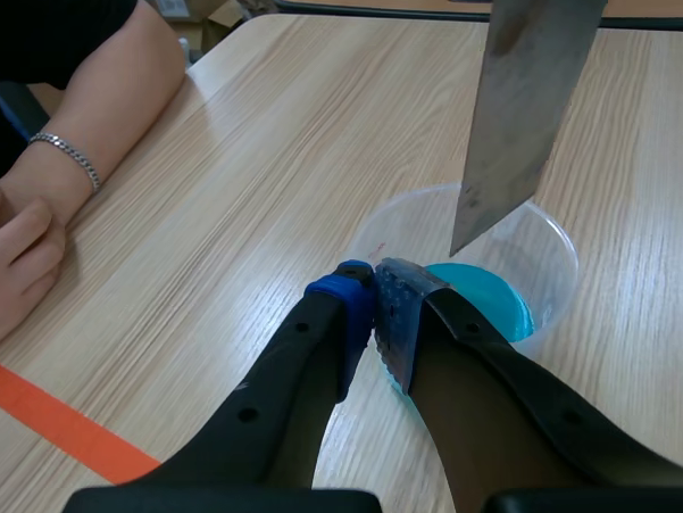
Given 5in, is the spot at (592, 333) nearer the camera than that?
no

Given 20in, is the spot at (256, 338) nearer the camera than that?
yes

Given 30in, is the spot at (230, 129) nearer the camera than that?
yes

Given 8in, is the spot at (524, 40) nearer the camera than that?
yes

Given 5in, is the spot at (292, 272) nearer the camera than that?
no

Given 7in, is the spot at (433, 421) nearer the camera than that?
yes

